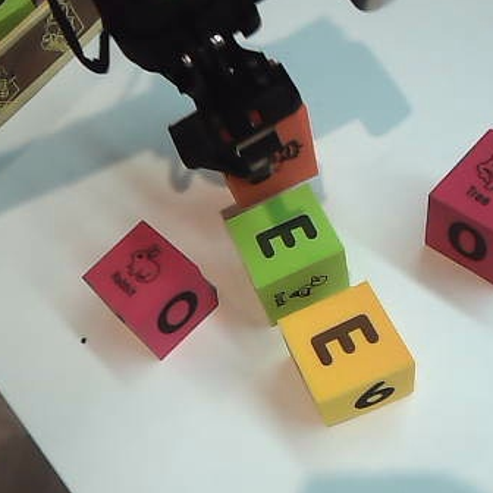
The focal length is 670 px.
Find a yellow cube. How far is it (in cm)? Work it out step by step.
Pixel: (355, 364)
Edges: (323, 299), (376, 405)
Span in pixels = sqrt((376 - 323)^2 + (405 - 299)^2) = 119 px
Actual span: about 6.1 cm
Depth = focal length * actual span / span in pixels = 670 * 6.1 / 119 = 34.3 cm
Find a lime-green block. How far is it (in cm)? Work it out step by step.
Pixel: (291, 248)
Edges: (248, 271), (335, 231)
Span in pixels = sqrt((335 - 248)^2 + (271 - 231)^2) = 96 px
Actual span: about 5.0 cm
Depth = focal length * actual span / span in pixels = 670 * 5.0 / 96 = 34.9 cm
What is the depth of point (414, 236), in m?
0.396
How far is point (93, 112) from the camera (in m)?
0.517
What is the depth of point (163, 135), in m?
0.485
